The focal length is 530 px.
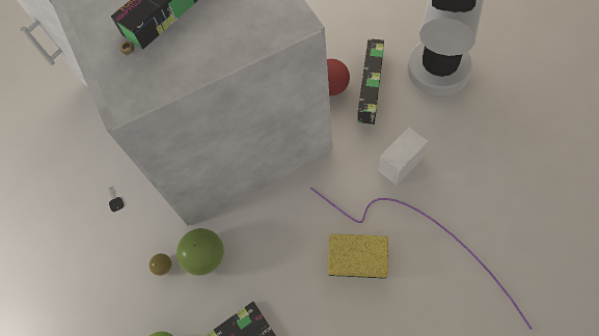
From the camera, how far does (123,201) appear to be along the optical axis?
1054 millimetres

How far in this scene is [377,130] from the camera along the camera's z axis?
3.518 feet

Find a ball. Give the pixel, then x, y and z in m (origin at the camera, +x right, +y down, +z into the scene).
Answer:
[160,264], at (-0.246, 0.172, 0.953)

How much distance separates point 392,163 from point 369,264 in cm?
19.0

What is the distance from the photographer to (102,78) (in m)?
0.72

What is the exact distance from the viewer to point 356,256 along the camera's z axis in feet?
3.05

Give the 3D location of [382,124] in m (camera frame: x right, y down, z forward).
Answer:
(0.172, -0.089, 1.076)

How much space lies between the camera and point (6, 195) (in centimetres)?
108.3

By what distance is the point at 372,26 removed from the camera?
1.19 m

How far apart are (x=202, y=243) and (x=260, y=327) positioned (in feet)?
0.57

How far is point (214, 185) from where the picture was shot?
93.3 centimetres

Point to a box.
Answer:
[371, 81]

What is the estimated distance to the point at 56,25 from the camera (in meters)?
0.91

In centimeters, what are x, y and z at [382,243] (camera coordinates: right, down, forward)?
(14.8, 13.4, 93.5)
